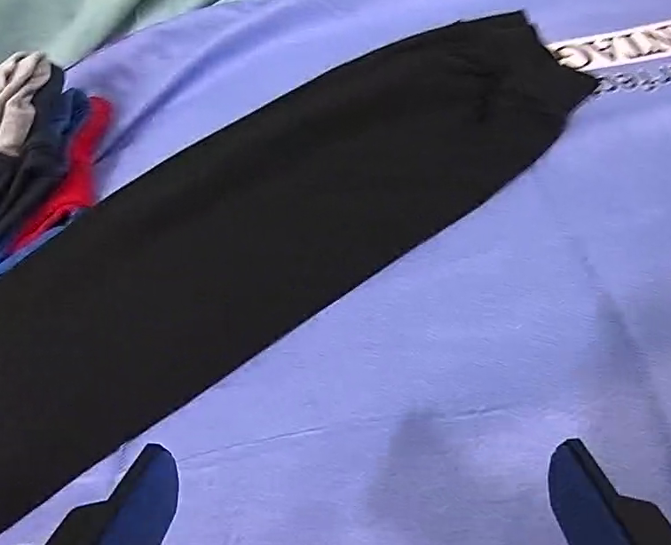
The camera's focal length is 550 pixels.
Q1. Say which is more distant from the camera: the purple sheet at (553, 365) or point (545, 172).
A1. point (545, 172)

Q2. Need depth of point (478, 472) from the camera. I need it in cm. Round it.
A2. 19

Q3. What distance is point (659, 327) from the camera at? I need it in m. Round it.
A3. 0.20

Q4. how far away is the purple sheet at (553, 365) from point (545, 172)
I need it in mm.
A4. 116

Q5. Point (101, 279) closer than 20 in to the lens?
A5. yes

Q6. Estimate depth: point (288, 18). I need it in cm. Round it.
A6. 40

